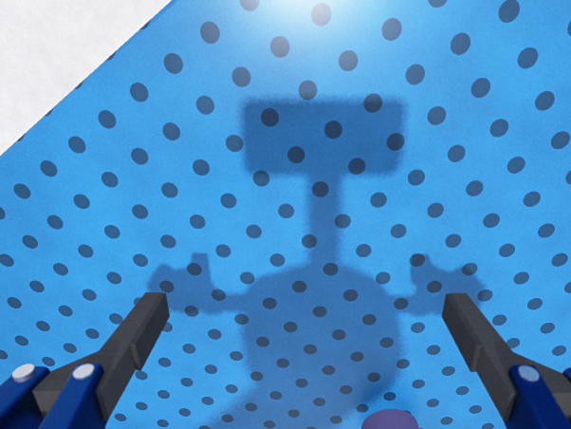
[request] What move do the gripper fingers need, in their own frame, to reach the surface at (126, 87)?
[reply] left: 2.9 in, then up: 2.7 in, then forward: 2.1 in
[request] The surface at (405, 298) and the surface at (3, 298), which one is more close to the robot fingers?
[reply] the surface at (405, 298)
